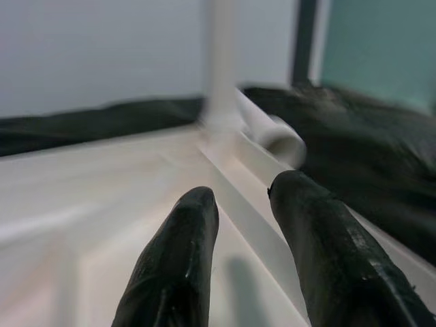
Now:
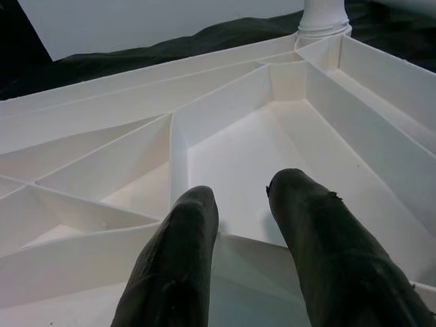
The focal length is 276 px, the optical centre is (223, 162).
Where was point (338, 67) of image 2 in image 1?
[236, 156]
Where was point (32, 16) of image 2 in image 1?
out of view
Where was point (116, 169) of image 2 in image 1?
out of view
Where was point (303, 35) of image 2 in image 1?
[205, 129]
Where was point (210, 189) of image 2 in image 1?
on the gripper
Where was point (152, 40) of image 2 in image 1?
[47, 112]
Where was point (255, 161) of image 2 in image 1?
hidden
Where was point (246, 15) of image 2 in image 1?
[150, 95]
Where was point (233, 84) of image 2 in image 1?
[139, 180]
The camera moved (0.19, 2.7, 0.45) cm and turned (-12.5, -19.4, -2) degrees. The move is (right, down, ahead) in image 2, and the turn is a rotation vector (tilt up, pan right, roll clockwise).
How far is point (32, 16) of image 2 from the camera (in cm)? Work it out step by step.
In image 1: out of view, so can't triangulate
Estimated depth ≈ 54.3 cm
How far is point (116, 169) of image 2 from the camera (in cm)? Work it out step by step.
In image 1: out of view, so can't triangulate
Estimated depth ≈ 18.9 cm
